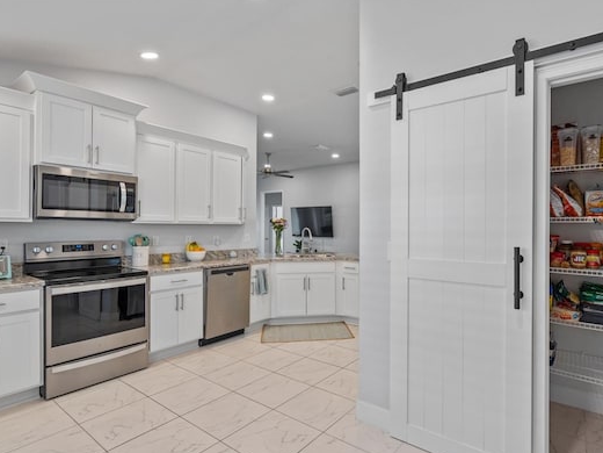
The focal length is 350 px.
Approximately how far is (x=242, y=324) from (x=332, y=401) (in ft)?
6.05

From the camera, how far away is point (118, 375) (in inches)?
121

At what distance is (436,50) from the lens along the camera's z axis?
192 centimetres

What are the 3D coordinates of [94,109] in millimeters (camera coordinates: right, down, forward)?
(-1783, -1010, 3196)

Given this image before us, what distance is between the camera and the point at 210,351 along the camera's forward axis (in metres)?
3.71

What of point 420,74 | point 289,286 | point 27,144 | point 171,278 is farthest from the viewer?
point 289,286

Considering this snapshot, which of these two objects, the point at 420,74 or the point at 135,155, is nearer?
the point at 420,74

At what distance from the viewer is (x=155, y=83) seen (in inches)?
153

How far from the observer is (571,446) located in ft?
6.22

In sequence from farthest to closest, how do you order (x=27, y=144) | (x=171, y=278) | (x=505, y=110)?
(x=171, y=278) → (x=27, y=144) → (x=505, y=110)

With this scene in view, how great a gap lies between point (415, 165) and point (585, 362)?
5.97 feet

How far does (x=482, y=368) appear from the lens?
1723mm

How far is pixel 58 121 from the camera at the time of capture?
2993mm

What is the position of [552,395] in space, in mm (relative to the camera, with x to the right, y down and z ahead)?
(1853, 1243, 2417)

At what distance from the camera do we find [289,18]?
8.53 feet

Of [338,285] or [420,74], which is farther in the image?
[338,285]

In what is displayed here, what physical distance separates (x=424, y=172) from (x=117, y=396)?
2750 mm

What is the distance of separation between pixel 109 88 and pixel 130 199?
1136 millimetres

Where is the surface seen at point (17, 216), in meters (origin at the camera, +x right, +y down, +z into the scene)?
(-2.15, -0.07, 2.85)

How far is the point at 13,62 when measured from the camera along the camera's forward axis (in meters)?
3.18

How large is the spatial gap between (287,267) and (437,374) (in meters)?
2.85

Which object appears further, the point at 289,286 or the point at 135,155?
the point at 289,286

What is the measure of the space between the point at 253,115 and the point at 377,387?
12.6 feet
